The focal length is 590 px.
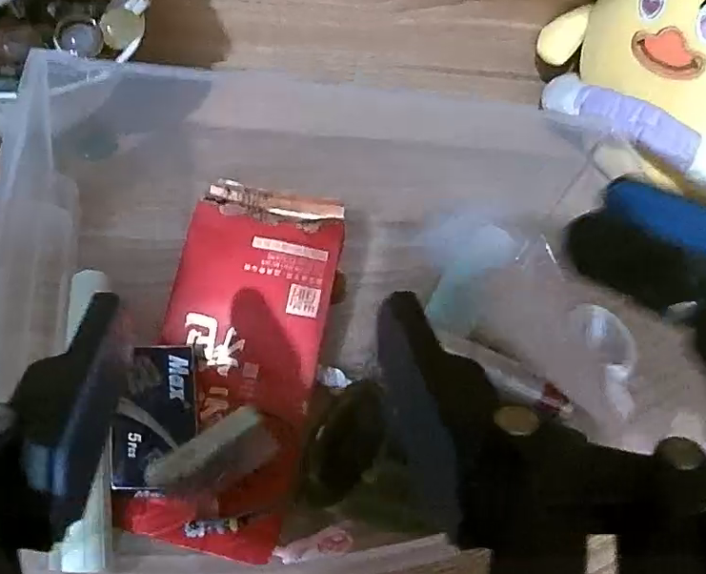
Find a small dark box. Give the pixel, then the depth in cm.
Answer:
[152,429], 16.9 cm

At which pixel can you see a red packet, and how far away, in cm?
(256, 295), 19.7 cm

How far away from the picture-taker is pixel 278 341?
0.636ft

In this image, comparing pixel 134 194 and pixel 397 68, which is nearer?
pixel 134 194

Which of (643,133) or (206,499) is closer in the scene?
(206,499)

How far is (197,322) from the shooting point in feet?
0.635

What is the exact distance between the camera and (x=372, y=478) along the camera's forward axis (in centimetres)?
15.0

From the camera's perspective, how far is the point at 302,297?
0.198m

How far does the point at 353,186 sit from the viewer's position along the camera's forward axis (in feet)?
0.818

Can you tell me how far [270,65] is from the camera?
13.03 inches

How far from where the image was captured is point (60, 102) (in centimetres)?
17.3

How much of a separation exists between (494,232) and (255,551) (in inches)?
7.35

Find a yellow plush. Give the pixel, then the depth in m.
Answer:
(695, 39), 0.273 m

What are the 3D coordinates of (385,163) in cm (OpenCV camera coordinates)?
(1.4, -5.1, 24.2)

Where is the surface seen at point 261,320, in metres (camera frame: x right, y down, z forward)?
(-0.030, 0.012, 0.195)

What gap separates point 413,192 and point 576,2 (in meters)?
0.233

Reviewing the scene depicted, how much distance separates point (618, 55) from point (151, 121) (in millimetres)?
278

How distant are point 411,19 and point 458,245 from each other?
157 millimetres

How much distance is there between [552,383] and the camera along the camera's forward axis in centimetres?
22.2

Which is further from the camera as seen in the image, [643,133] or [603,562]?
[643,133]
